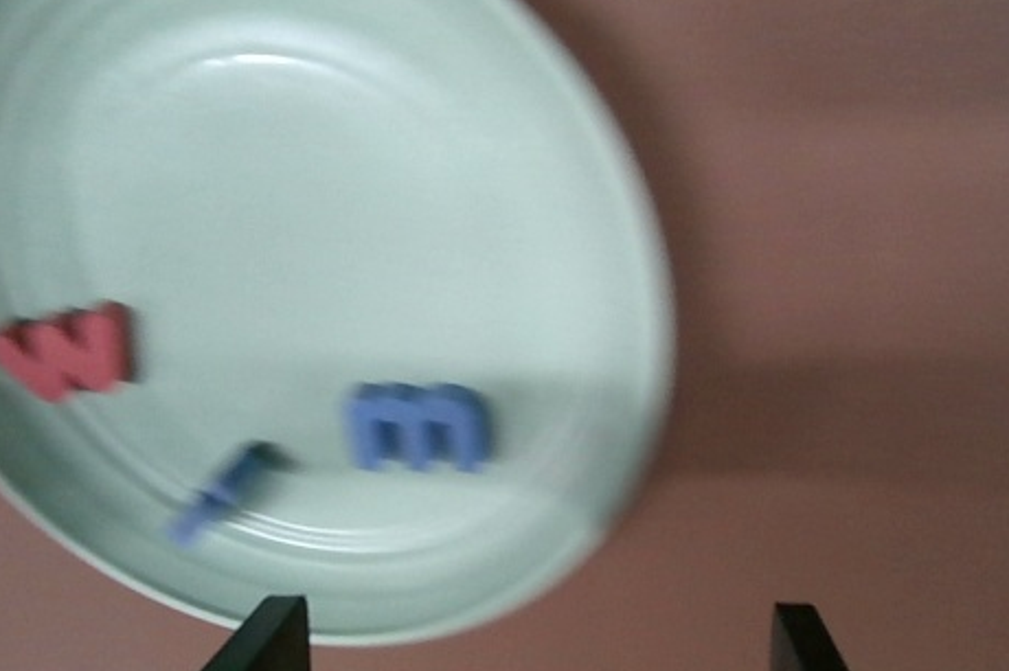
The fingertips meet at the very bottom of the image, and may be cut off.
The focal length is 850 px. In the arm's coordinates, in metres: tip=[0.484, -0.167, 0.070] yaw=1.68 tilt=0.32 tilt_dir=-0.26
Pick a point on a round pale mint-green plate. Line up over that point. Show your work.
Round pale mint-green plate: pixel (281, 80)
Where the gripper would land: (579, 491)
Gap right in the image ≈ -0.072 m
Gap up in the image ≈ 0.099 m
Image right, in the arm's axes = (cos(yaw), sin(yaw)) = (cos(1.68), sin(1.68)) = (-0.109, 0.994)
Image up, in the arm's axes = (-sin(yaw), cos(yaw)) = (-0.994, -0.109)
Move = gap right * image right + gap up * image up = -0.072 * (-0.109, 0.994) + 0.099 * (-0.994, -0.109) = (-0.091, -0.082) m
New position = tip + move = (0.484, -0.167) + (-0.091, -0.082) = (0.393, -0.249) m
Distance to move = sqrt((-0.091)^2 + (-0.082)^2) = 0.122 m
Lined up before moving (within 0.02 m)? 0.122 >= 0.02, so no
